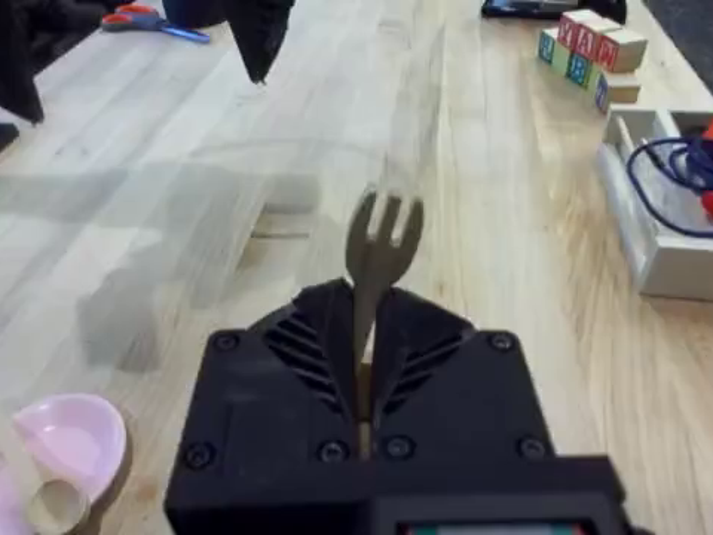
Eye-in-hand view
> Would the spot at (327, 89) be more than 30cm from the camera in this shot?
yes
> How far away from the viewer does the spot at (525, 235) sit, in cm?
Roughly 39.9cm from the viewpoint.
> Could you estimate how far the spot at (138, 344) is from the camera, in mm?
343mm, roughly.
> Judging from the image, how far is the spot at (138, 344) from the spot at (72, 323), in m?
That's roughly 0.055m.
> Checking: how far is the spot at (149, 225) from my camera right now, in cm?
It's 43.5cm away.
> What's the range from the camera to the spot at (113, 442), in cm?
I'd say 28.3cm.
